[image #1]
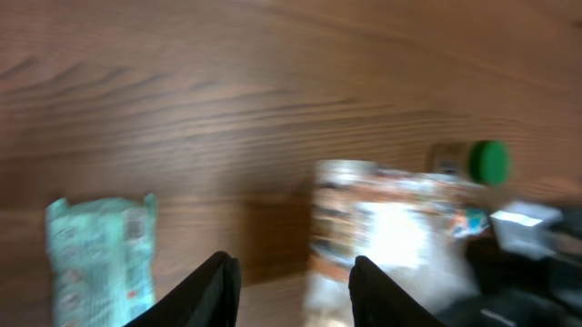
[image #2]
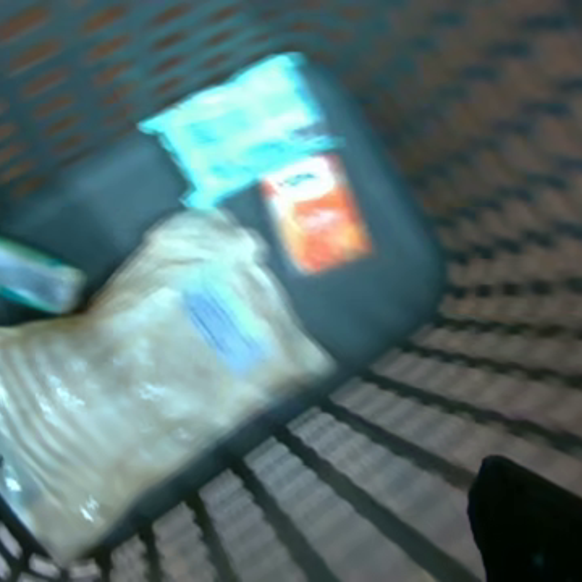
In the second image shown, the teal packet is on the left.
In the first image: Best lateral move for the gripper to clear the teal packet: right.
